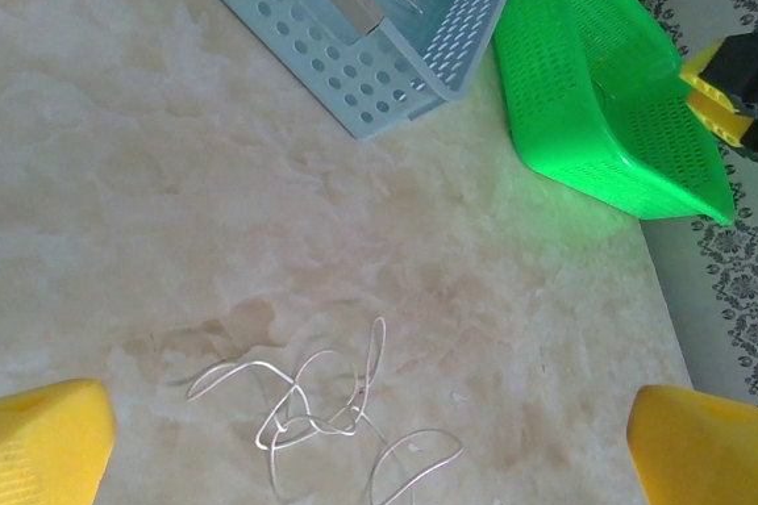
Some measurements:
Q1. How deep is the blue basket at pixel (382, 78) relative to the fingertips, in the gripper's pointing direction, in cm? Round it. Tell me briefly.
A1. Estimated 24 cm.

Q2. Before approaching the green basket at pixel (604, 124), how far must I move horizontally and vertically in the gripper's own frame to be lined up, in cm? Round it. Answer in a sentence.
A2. It's 18 cm to the right and 4 cm down in the gripper's frame.

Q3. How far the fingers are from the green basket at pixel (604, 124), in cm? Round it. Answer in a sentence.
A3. I estimate 38 cm.

